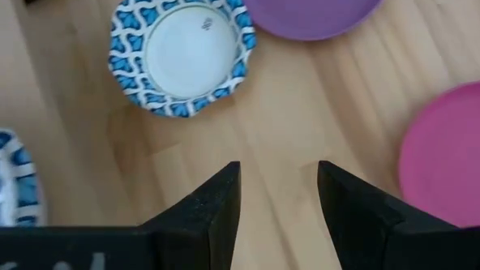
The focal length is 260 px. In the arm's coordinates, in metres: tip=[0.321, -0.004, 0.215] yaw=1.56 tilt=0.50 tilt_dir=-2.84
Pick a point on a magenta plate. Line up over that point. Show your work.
Magenta plate: pixel (460, 147)
Spot straight below the gripper: (295, 160)
Gap right in the image ≈ 0.190 m
Gap up in the image ≈ 0.015 m
Image right, in the arm's axes = (cos(yaw), sin(yaw)) = (cos(1.56), sin(1.56)) = (0.011, 1.000)
Image up, in the arm's axes = (-sin(yaw), cos(yaw)) = (-1.000, 0.011)
Move = gap right × image right + gap up × image up = 0.190 × (0.011, 1.000) + 0.015 × (-1.000, 0.011) = (-0.013, 0.190) m
Goal = tip + move = (0.321, -0.004) + (-0.013, 0.190) = (0.308, 0.186) m
Length of the move = √((-0.013)² + 0.190²) = 0.190 m
Lined up before moving (within 0.02 m)? 0.190 ≥ 0.02, so no
